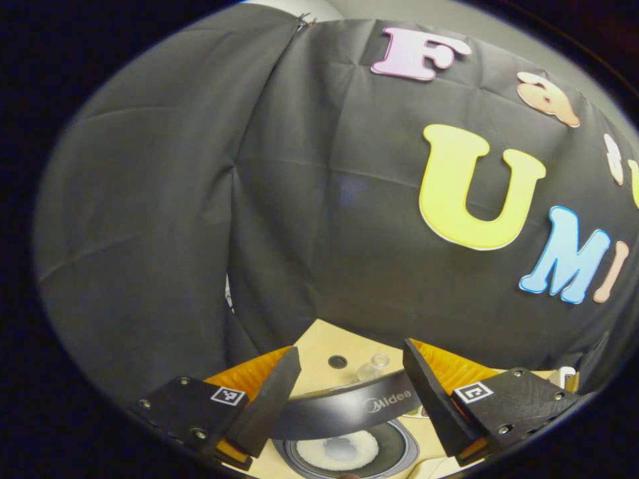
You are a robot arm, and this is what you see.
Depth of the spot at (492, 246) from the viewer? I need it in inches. Around 16.8 inches
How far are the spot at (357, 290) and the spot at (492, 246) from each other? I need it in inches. Around 16.8 inches
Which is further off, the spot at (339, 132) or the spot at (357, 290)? The spot at (357, 290)
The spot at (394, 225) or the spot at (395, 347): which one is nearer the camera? The spot at (394, 225)
